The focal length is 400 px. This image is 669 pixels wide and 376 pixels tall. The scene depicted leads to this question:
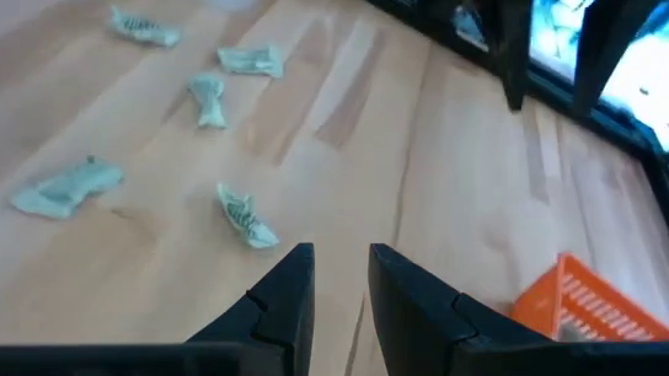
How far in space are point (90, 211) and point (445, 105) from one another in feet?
1.205

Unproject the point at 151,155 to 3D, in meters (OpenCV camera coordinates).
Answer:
(-0.120, -0.021, 0.258)

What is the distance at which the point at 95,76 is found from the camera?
0.274m

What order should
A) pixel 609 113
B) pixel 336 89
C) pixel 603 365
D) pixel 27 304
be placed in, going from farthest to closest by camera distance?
pixel 609 113 → pixel 336 89 → pixel 27 304 → pixel 603 365

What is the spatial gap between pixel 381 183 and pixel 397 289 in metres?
0.256

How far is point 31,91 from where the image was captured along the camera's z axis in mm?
246

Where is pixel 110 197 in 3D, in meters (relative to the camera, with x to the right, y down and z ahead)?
(-0.132, 0.005, 0.229)

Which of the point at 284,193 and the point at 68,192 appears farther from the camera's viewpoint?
the point at 284,193

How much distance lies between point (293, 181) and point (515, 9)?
0.174 m

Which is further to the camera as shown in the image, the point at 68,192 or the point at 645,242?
the point at 645,242

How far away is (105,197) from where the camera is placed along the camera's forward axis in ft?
0.747

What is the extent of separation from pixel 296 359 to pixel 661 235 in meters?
0.571

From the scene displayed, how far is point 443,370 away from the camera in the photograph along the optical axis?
0.063 meters

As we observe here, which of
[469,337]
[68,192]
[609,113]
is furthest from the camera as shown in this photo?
[609,113]

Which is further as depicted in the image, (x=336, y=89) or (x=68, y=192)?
(x=336, y=89)

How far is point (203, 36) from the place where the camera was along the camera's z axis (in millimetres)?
349

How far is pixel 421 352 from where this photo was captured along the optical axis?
7.1 centimetres

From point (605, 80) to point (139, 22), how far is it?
32.6cm

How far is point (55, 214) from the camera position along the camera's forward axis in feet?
0.682

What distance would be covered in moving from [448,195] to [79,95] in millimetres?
299

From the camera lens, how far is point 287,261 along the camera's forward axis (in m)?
0.093

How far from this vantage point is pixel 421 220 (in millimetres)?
329

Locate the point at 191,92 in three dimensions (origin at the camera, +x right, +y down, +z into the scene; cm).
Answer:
(-11.0, -7.3, 30.4)
